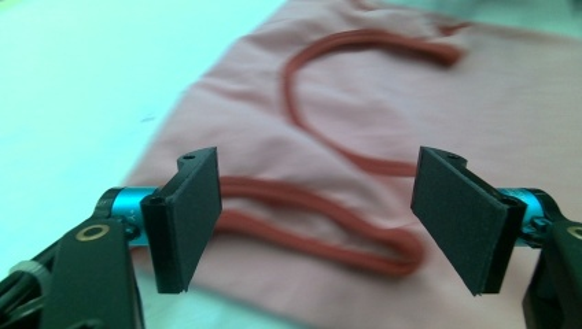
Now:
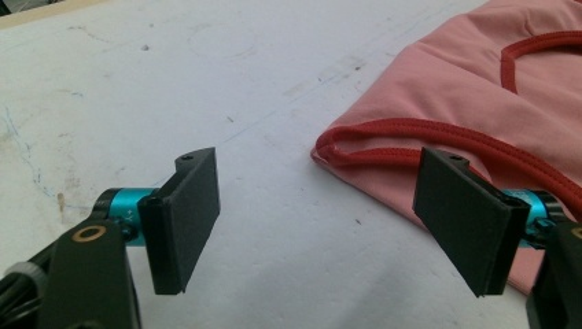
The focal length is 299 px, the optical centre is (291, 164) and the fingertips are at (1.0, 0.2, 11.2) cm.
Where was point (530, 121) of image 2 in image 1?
[285, 150]
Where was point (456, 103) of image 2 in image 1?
[220, 151]
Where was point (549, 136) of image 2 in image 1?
[301, 161]
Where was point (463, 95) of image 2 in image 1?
[227, 139]
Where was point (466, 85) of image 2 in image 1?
[231, 127]
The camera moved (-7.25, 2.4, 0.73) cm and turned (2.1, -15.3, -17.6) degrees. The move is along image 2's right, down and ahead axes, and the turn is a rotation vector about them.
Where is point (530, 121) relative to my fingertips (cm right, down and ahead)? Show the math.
Same point in image 1: (285, 150)
Lens distortion: small
Without the rotation = (285, 150) rotated by (-2.1, 15.3, 17.6) degrees = (368, 172)
Shift in x = 368 - 530 = -162 px
Pixels from centre = 368 - 291 = 77 px
Depth = (focal length * move right - pixels from centre * move ahead) / shift = (299 * (-7.25) - 77 * 0.73) / (-162) = (-2167.75 - 56.21) / (-162) = -2223.96 / (-162) = 13.7 cm
Right of the camera: about 11.1 cm
Down from the camera: about -2.0 cm
From the fingertips = (right, down, depth) - fingertips = (11.1, -2.0, 13.7) - (1.0, 0.2, 11.2) = (10.1, -2.2, 2.5) cm
Would the fingertips close on that exact spot? no
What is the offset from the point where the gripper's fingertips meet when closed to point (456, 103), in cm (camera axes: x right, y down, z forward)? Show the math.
Same point in image 1: (220, 151)
Lens distortion: small
Without the rotation = (220, 151) rotated by (-2.1, 15.3, 17.6) degrees = (305, 154)
Shift in x = 305 - 456 = -151 px
Pixels from centre = 305 - 291 = 14 px
Depth = (focal length * move right - pixels from centre * move ahead) / shift = (299 * (-7.25) - 14 * 0.73) / (-151) = (-2167.75 - 10.22) / (-151) = -2177.97 / (-151) = 14.4 cm
Right of the camera = (x - centre x) * depth / focal length = (456 - 291) * 14.4 / 299 = 7.9 cm
Down from the camera = (y - centre y) * depth / focal length = (103 - 164) * 14.4 / 299 = -2.9 cm
From the fingertips = (right, down, depth) - fingertips = (7.9, -2.9, 14.4) - (1.0, 0.2, 11.2) = (6.9, -3.1, 3.2) cm
Would the fingertips close on that exact spot? no
